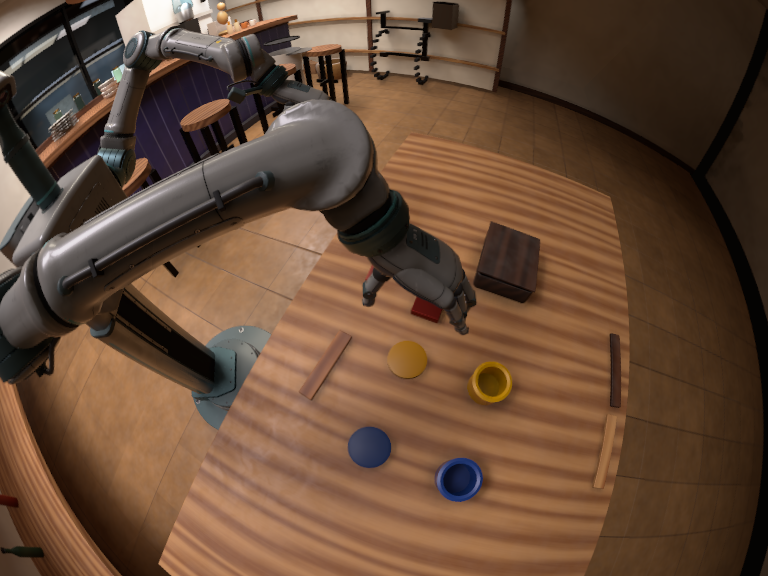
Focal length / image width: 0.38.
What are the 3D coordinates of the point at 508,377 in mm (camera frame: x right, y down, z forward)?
(222, 160, 479)

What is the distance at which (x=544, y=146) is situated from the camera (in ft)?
7.68

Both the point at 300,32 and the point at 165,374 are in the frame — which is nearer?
the point at 165,374

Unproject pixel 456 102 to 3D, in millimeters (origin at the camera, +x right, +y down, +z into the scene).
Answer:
(816, -2089, 2809)

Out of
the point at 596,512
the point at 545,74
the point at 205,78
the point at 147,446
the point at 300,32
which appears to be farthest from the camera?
the point at 300,32

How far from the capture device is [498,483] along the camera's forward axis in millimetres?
420

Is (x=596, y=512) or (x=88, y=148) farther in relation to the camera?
(x=88, y=148)

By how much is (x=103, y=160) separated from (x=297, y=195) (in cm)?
61.9

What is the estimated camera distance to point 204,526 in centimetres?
36.2

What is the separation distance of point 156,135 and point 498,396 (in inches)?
111.28

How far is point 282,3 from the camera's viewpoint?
267.0 centimetres

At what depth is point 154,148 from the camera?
174.4 centimetres

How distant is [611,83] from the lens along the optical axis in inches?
94.51

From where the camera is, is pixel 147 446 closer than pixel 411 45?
Yes

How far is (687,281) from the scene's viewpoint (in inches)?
58.93

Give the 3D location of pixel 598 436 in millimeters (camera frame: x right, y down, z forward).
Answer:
(441, 306, 441)

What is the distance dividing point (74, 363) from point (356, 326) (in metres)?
2.29

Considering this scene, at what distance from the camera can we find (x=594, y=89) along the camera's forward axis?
261.0 centimetres

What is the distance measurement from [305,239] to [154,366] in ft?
3.74

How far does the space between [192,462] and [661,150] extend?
233.63 inches

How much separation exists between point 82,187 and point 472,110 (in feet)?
10.85

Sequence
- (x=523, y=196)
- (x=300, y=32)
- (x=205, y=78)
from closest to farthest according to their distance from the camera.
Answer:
(x=523, y=196) → (x=205, y=78) → (x=300, y=32)

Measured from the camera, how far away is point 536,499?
39.3cm
